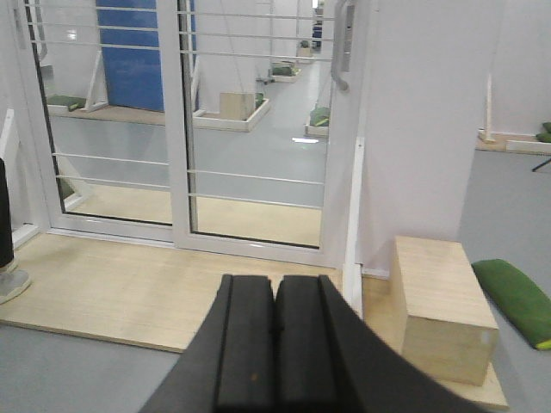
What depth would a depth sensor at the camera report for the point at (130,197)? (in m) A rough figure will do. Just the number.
1.9
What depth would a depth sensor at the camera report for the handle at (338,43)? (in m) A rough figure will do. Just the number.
1.5
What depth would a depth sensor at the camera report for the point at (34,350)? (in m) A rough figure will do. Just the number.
1.3
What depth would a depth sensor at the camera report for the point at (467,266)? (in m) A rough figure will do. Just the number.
1.5
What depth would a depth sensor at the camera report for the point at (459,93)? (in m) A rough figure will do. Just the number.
1.5
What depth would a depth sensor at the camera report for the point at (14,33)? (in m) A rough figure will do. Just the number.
1.7
